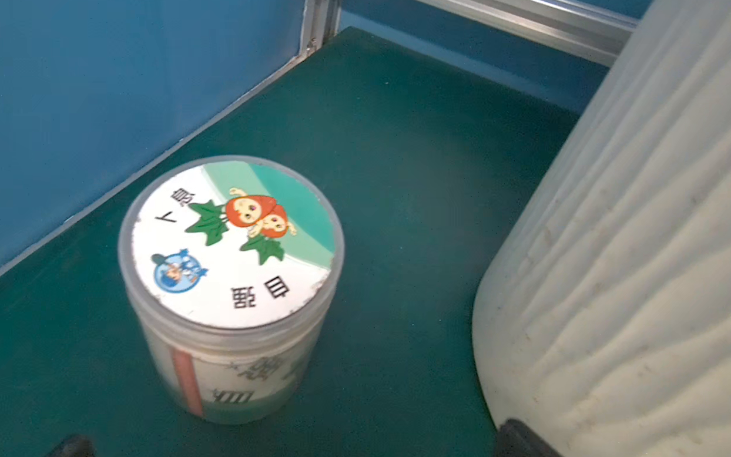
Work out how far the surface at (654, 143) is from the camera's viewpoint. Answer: 5.4 inches
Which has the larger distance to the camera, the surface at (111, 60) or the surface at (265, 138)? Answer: the surface at (265, 138)
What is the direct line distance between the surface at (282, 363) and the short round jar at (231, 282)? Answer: 1.3 inches
